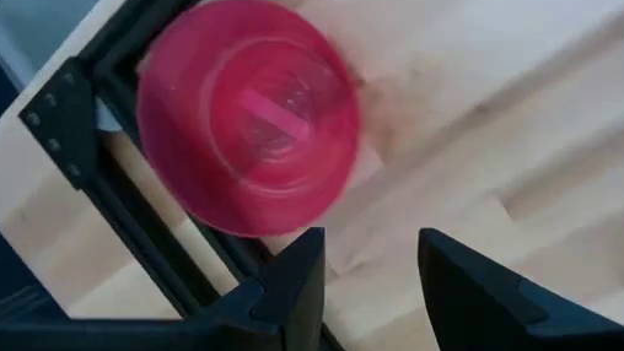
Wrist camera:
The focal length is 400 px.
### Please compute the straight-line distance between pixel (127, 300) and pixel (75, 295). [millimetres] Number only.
56

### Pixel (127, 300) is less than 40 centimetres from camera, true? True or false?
True

